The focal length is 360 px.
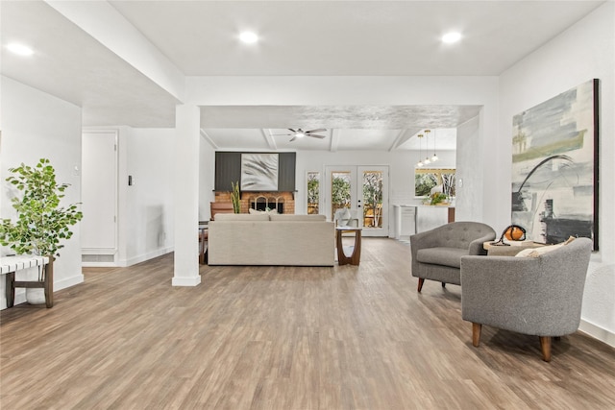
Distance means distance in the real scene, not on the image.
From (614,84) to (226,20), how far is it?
9.96 ft

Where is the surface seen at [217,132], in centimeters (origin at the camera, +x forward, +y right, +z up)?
(952, -237, 190)

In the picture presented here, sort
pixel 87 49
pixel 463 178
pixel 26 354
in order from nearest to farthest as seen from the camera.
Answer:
pixel 26 354 < pixel 87 49 < pixel 463 178

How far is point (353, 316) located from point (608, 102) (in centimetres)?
260

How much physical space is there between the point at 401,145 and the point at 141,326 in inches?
332

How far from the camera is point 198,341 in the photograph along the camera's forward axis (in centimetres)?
262

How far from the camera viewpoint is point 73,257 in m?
4.59

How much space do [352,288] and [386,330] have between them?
144 centimetres

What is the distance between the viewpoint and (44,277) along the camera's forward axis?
11.7 feet

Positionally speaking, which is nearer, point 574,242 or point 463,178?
point 574,242

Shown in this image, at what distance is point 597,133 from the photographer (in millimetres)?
2740

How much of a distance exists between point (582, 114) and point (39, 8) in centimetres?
393

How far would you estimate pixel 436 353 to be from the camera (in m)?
2.42

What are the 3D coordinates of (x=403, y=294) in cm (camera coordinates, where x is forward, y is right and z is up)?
(405, 107, -100)

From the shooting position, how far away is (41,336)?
2.73 metres

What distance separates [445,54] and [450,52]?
56 millimetres

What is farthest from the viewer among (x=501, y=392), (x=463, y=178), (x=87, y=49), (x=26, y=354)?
(x=463, y=178)

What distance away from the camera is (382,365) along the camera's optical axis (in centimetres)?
224

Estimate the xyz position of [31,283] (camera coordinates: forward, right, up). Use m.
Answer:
(3.52, -2.69, -0.77)

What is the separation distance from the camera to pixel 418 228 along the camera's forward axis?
9664 mm

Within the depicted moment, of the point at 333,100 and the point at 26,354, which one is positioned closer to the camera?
the point at 26,354

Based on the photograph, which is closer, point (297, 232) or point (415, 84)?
point (415, 84)

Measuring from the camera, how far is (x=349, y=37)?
335 centimetres
